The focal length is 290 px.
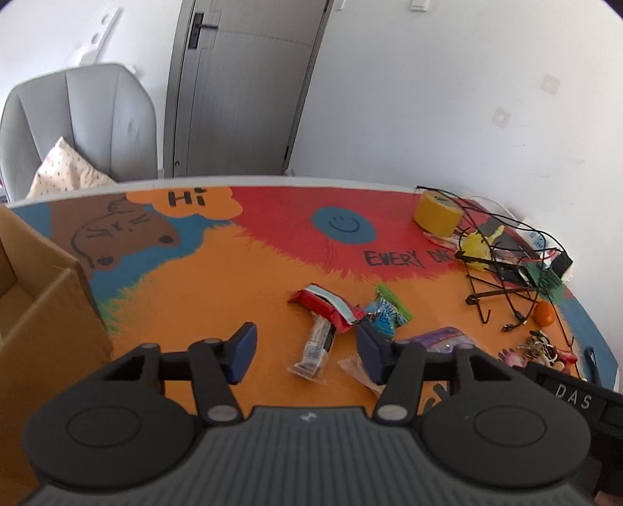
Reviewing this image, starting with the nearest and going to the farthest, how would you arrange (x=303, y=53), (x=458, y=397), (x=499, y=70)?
(x=458, y=397), (x=499, y=70), (x=303, y=53)

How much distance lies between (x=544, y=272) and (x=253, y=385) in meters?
0.674

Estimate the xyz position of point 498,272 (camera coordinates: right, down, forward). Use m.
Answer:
(0.324, 0.022, 0.413)

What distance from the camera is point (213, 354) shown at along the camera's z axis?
0.326 feet

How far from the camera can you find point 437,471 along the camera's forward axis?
0.129ft

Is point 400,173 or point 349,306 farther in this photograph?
point 400,173

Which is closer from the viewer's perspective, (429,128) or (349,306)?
(349,306)

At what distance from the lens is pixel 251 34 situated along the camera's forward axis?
1.309 meters

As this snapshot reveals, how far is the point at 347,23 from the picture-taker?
1.194 m

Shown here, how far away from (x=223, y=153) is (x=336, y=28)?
43.23 inches

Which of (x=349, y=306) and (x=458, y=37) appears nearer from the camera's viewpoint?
(x=349, y=306)

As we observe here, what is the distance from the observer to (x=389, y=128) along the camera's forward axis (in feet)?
3.539

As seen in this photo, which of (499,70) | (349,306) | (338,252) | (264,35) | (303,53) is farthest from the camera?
(303,53)

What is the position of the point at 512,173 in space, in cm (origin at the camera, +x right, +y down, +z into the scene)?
(57.8, -24.5, 64.1)

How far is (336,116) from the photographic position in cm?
142.7

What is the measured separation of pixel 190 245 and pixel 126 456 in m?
0.281

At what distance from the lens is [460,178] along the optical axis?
0.812 metres

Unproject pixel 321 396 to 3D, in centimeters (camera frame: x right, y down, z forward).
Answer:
(1.1, 10.6, 20.7)

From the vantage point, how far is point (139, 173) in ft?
2.306

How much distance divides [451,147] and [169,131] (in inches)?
61.64

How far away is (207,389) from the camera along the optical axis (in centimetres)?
6.9

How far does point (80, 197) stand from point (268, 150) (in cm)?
174.9

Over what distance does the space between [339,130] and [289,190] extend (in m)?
1.143
